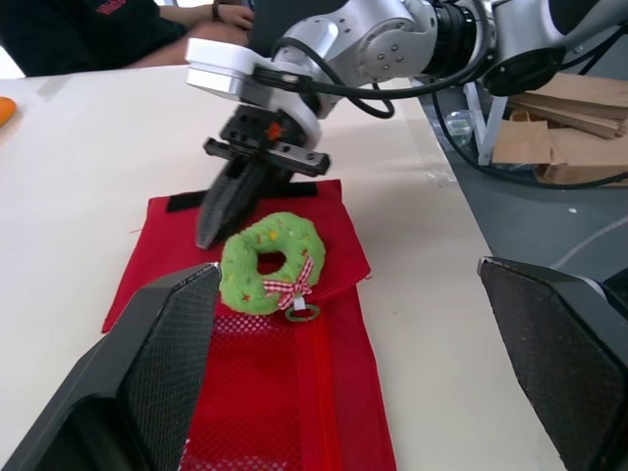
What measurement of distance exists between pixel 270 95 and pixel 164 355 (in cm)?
22.2

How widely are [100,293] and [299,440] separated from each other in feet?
0.664

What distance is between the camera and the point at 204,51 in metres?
0.217

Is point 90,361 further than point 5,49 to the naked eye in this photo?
No

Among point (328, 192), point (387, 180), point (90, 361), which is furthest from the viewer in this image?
point (387, 180)

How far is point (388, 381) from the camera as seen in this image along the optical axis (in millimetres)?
255

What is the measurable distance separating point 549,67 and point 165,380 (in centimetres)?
34.3

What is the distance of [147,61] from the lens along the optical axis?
88.2 centimetres

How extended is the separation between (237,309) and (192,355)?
0.151 metres

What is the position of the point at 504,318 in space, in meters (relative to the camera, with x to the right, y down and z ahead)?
(0.045, 0.019, 0.092)

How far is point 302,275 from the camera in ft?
0.767

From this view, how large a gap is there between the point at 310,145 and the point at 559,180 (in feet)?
4.275

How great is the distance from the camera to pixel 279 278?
0.765ft

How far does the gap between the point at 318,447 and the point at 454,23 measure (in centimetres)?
31.1

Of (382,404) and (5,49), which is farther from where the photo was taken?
(5,49)

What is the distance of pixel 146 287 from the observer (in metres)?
0.078

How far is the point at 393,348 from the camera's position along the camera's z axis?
0.271 m

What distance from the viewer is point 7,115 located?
540 millimetres

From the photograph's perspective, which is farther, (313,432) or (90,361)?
(313,432)

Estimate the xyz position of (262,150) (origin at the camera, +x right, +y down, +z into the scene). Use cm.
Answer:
(-3.7, -6.0, 26.3)

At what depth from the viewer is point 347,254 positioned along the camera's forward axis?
0.261 m

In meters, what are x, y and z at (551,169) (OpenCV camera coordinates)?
(0.779, -0.231, 1.264)

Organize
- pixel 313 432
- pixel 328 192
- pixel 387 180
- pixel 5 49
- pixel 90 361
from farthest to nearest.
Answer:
pixel 5 49
pixel 387 180
pixel 328 192
pixel 313 432
pixel 90 361
